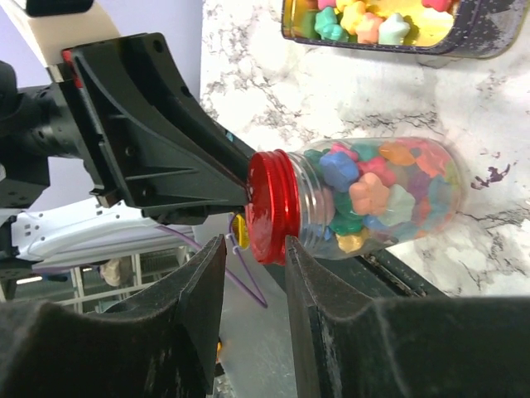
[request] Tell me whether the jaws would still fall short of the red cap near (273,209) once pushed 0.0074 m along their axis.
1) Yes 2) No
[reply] 1
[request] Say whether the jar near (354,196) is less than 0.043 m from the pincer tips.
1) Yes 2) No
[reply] 2
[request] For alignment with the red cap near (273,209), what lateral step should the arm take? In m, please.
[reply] 0.009 m right
